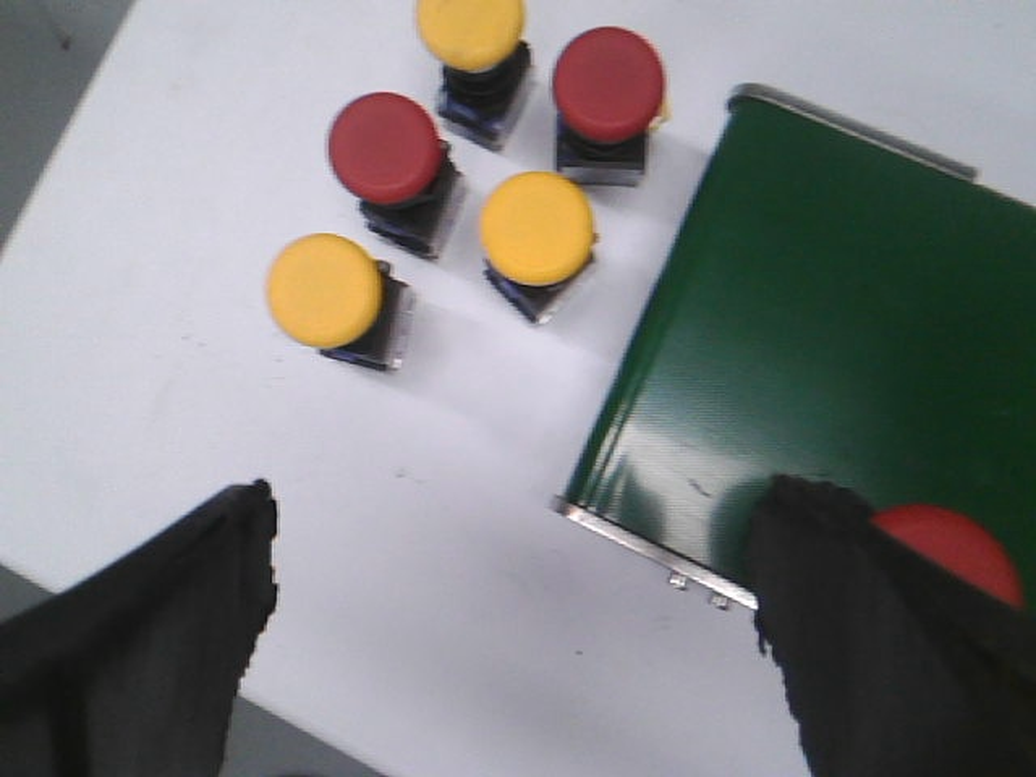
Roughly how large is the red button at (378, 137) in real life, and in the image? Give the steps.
Real size ≈ 3.8 cm
Edges: (359, 99), (409, 198)
Apparent size = √((409 − 359)² + (198 − 99)²) = 111 px
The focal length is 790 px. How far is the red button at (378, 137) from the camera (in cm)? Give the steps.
Depth = focal length × real size / apparent size = 790 × 3.8 / 111 = 27.0 cm
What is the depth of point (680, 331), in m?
0.259
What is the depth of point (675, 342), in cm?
25.8
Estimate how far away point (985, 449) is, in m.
0.248
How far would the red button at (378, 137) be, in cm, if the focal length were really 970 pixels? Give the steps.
Depth = focal length × real size / apparent size = 970 × 3.8 / 111 = 33.2 cm
